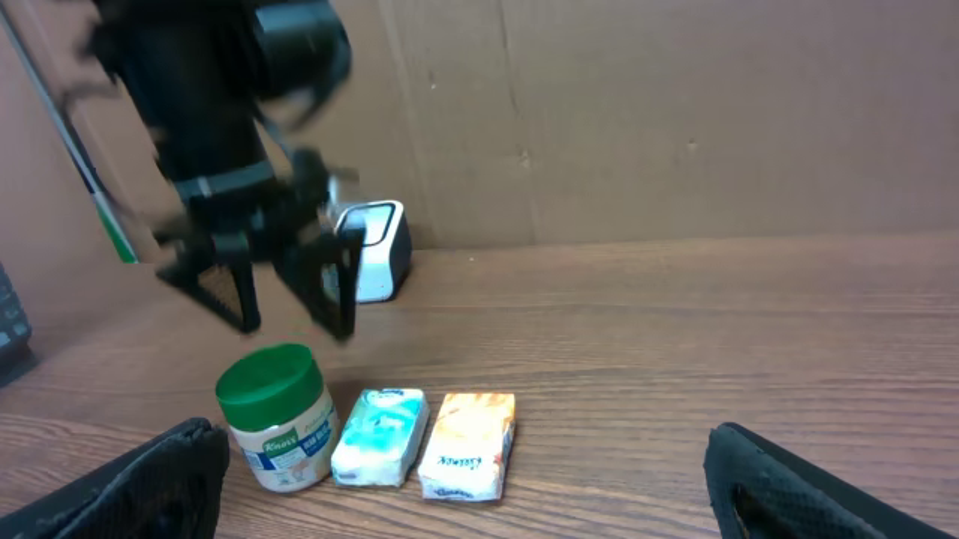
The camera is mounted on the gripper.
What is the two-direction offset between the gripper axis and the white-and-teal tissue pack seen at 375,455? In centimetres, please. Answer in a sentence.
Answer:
Aligning the claw with the white-and-teal tissue pack seen at 375,455 in the gripper frame takes 6.8 centimetres left and 17.7 centimetres down.
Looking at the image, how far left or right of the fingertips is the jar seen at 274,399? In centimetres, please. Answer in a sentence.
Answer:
Compared with the fingertips, the jar seen at 274,399 sits off to the side by 12.8 centimetres left.
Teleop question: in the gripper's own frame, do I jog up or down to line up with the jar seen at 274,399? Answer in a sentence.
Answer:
To aim directly at the jar seen at 274,399, the end effector must shift, in its own frame, down.
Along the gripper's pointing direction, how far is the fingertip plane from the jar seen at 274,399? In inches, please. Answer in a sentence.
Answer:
The gripper's remaining advance to be level with the jar seen at 274,399 is 6.7 inches.
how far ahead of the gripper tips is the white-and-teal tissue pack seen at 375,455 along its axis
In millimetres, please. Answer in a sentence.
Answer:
The remaining forward travel before the fingers are even with the white-and-teal tissue pack seen at 375,455 is 170 millimetres.
